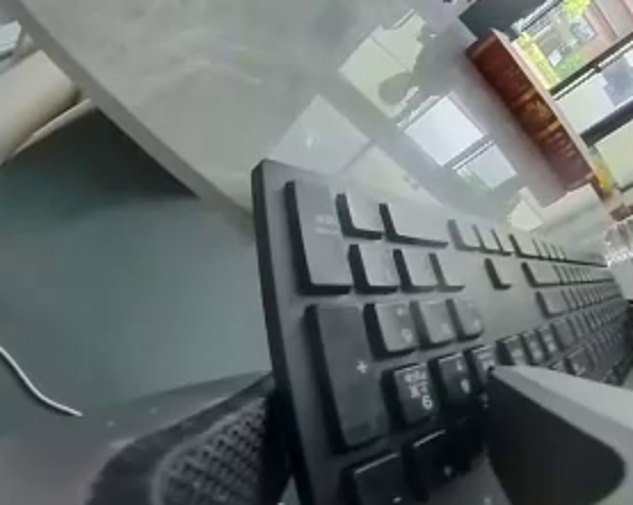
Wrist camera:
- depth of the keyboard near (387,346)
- around 94 mm
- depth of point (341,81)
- around 180 mm
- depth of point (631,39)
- around 2025 mm
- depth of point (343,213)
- around 102 mm
